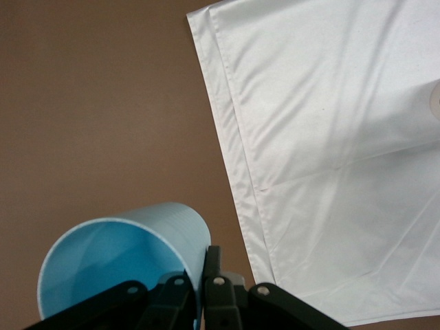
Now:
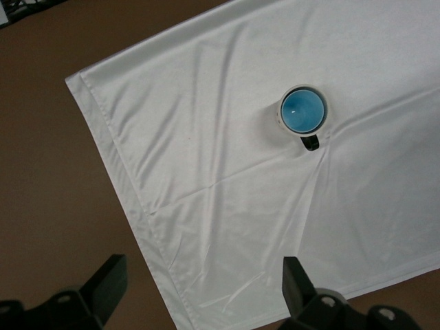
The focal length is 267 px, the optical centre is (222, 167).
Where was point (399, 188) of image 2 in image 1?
out of view
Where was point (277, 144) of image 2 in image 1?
[426, 129]
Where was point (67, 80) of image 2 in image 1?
[189, 16]
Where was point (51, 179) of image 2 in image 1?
[149, 135]
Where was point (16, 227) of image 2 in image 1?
[100, 184]
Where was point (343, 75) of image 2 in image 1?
out of view
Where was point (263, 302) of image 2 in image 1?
[366, 301]
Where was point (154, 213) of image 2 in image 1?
[265, 190]
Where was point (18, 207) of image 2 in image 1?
[105, 163]
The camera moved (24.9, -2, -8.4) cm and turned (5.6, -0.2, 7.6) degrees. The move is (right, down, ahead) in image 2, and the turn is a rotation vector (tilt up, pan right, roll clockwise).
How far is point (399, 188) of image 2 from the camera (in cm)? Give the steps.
Match in image 1: out of view, so can't triangulate
Estimated depth ≈ 57.2 cm
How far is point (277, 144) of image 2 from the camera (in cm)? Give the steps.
Match in image 1: (426, 129)
Lens distortion: small
Without the rotation = (426, 129) rotated by (-5.6, 0.2, -7.6) degrees = (420, 129)
Shift in x = 420 − 277 = 143 px
Pixels from centre = 420 − 222 = 198 px
Depth = (focal length × move right − pixels from centre × move ahead) ÷ shift = (267 × 24.9 − 198 × (-8.4)) ÷ 143 = (6648.3 − (-1663.2)) ÷ 143 = 8311.5 ÷ 143 = 58.1 cm
